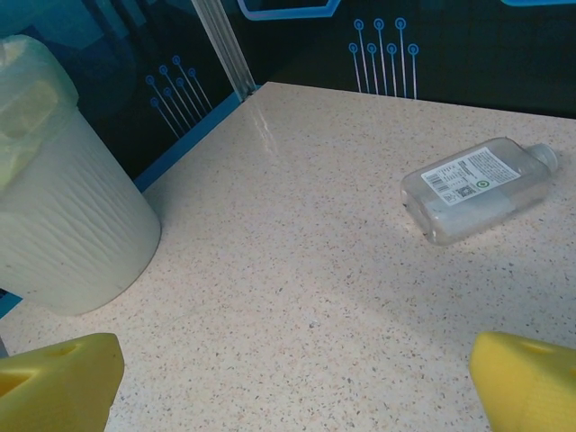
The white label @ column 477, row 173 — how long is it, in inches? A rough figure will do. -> I'd guess 3 inches.
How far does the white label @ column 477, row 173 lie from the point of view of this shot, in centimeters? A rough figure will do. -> Looks like 39 centimeters.
